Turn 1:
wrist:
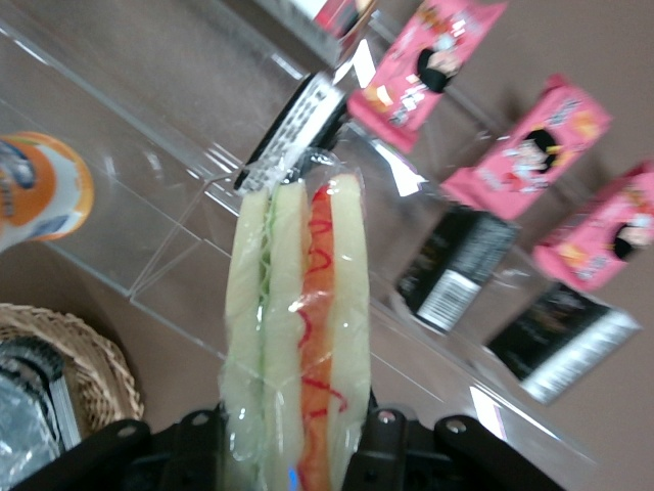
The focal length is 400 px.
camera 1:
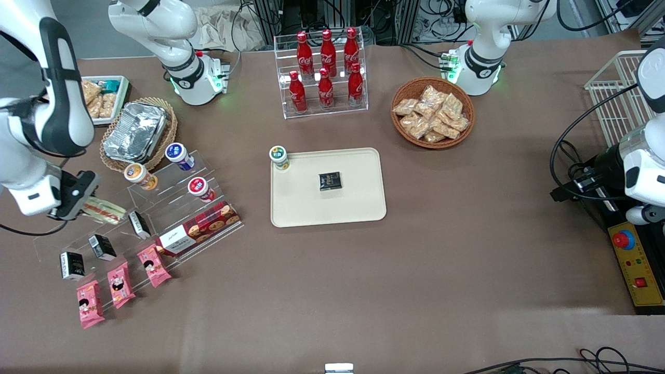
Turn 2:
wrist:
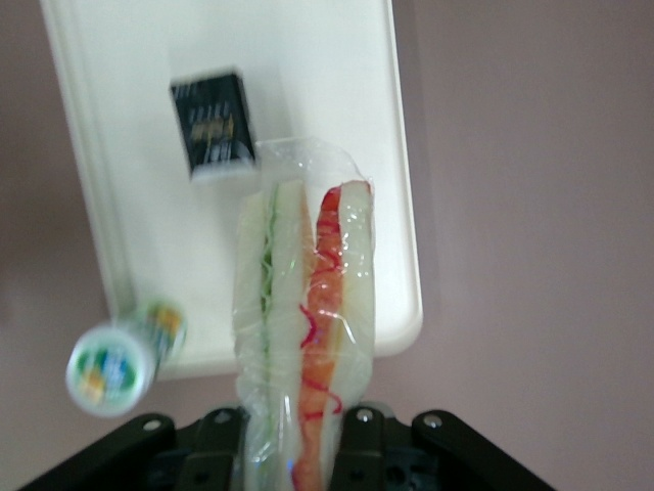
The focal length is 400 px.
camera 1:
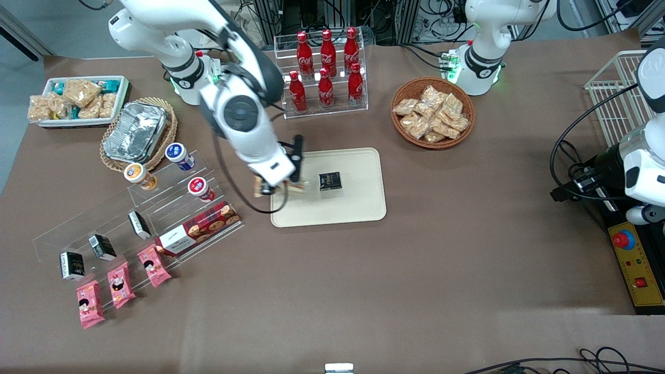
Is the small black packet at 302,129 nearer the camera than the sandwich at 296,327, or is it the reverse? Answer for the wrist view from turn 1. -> The sandwich.
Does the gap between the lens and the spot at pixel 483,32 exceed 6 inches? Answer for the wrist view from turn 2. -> Yes.
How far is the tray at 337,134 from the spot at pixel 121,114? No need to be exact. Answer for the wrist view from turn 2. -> Around 7 inches.
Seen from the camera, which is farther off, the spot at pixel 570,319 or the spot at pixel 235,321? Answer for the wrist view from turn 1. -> The spot at pixel 570,319.
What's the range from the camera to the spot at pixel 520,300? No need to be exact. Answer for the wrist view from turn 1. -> Around 15 inches.
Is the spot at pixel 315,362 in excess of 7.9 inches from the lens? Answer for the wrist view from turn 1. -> No.
